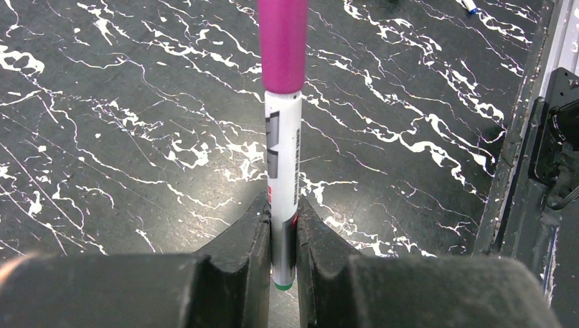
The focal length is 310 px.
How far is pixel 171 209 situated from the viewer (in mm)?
298

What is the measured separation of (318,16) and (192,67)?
17.8 cm

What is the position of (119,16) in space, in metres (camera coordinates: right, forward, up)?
(-0.192, 0.345, 0.166)

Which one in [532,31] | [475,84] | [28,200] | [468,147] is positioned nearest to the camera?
[28,200]

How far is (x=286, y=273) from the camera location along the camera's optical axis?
0.122 meters

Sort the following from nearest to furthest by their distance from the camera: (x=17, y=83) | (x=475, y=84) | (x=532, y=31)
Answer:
(x=17, y=83), (x=475, y=84), (x=532, y=31)

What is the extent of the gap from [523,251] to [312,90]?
31.8 cm

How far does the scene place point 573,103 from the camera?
1.333ft

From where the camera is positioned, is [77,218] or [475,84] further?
[475,84]

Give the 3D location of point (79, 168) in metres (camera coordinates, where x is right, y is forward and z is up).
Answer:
(-0.200, 0.291, -0.004)

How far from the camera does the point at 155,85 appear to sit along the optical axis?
1.086 feet

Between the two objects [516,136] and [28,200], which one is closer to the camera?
[28,200]

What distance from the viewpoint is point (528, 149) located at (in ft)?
1.353

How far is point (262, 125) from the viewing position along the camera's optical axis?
34.3 cm

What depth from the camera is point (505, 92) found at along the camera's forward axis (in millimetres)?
435

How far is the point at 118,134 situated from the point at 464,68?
44.7cm

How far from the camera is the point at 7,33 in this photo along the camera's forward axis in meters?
0.314

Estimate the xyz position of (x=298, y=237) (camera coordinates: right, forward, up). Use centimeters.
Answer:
(0.3, 10.7, -2.5)

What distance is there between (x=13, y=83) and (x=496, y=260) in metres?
0.408

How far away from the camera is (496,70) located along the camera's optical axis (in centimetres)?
44.4

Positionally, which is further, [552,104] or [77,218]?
[552,104]

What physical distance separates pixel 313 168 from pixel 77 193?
0.757 feet

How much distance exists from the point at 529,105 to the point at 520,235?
19.2 centimetres
